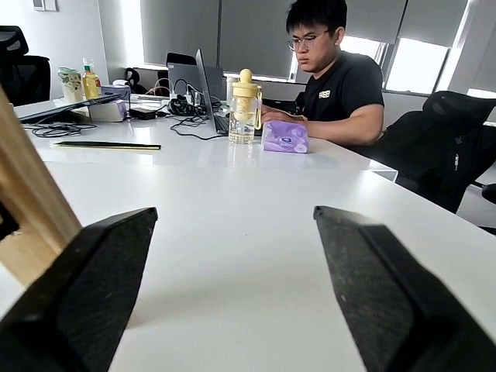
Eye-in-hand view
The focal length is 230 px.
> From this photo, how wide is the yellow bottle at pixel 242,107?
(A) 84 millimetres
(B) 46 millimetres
A
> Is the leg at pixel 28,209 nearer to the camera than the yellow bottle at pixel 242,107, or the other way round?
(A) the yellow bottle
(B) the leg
B
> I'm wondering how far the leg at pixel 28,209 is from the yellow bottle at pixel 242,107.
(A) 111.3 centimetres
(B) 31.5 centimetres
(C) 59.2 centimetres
C
